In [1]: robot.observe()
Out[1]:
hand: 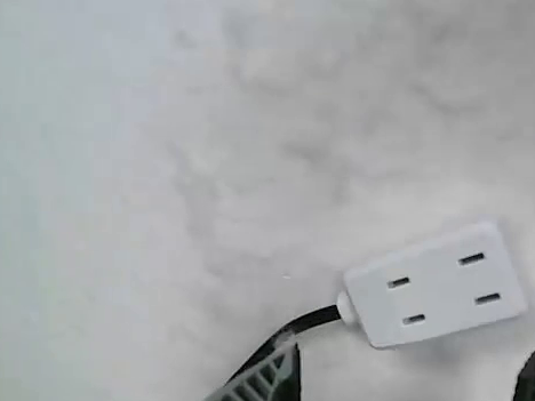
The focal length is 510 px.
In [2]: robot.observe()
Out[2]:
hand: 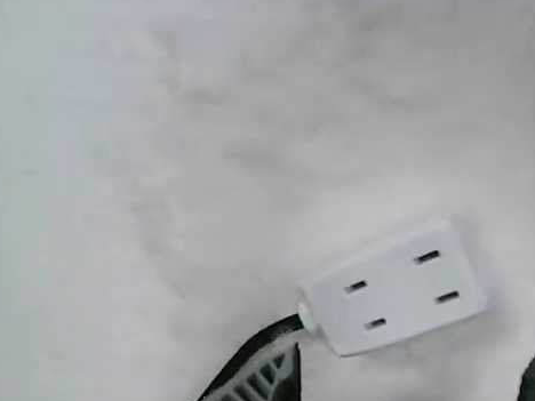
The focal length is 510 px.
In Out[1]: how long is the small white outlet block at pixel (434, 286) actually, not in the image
approximately 0.047 m
